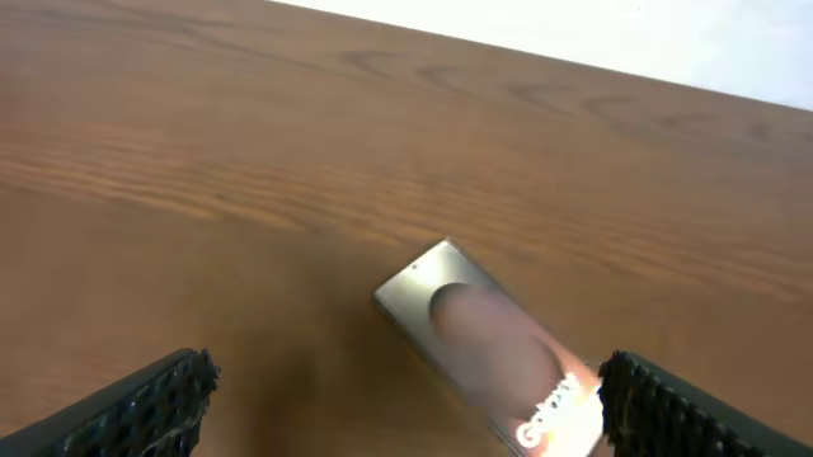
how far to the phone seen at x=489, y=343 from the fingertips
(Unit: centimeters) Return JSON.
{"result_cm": 19.8}

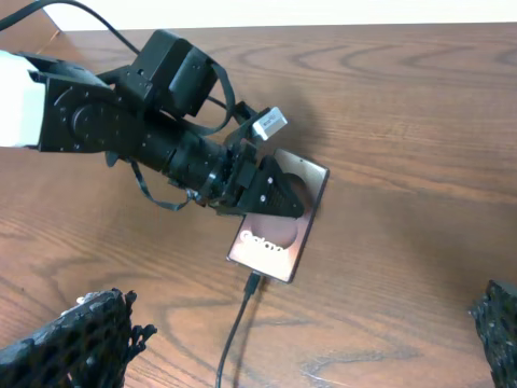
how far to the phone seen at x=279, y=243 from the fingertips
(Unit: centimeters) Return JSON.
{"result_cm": 32.4}

